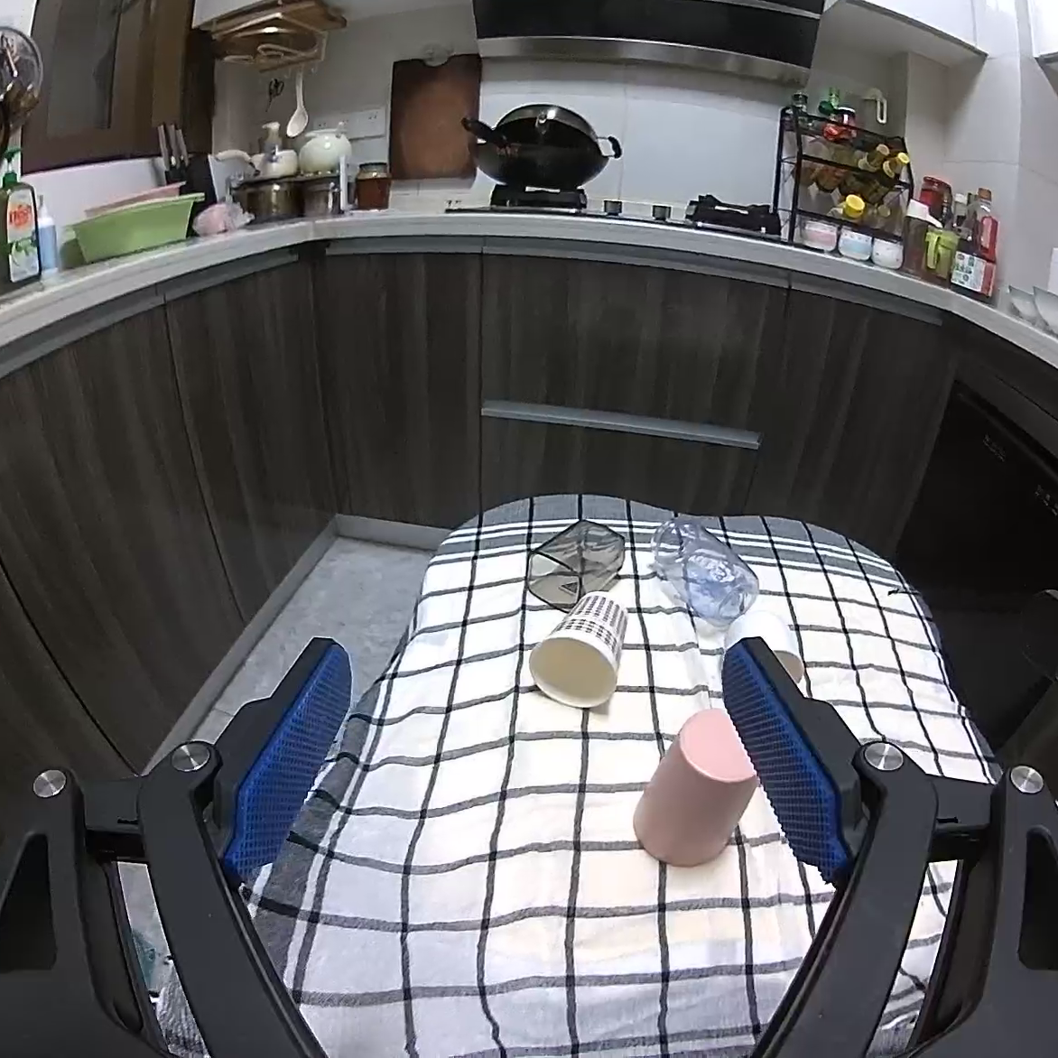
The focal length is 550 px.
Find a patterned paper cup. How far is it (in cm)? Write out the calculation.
Pixel: (581, 648)
Opposite edges: (557, 624), (617, 682)
Size in pixels = √((617 − 557)² + (682 − 624)²) = 83 px
Physical size ≈ 6.7 cm
Depth = focal length × physical size / size in pixels = 550 × 6.7 / 83 = 44.4 cm
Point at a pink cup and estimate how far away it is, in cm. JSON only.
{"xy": [692, 793], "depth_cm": 28.4}
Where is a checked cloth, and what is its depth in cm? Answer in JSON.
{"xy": [507, 860], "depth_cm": 31.8}
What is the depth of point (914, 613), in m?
0.544
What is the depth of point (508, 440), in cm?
119.8
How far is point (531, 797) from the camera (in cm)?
36.6
